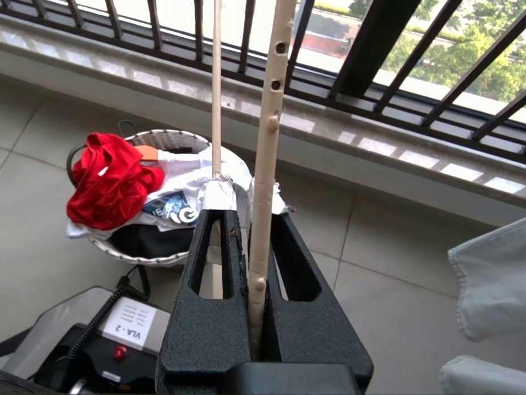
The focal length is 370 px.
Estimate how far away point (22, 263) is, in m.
1.166
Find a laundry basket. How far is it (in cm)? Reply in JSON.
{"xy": [166, 140], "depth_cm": 96.7}
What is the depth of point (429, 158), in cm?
97.4
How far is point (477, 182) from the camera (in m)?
0.948
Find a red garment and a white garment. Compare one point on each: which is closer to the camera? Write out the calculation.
Red garment: at (107, 202), depth ≈ 79.4 cm
White garment: at (509, 263), depth ≈ 58.8 cm
Compare the depths: 58.8 < 79.4
Closer to the camera: white garment
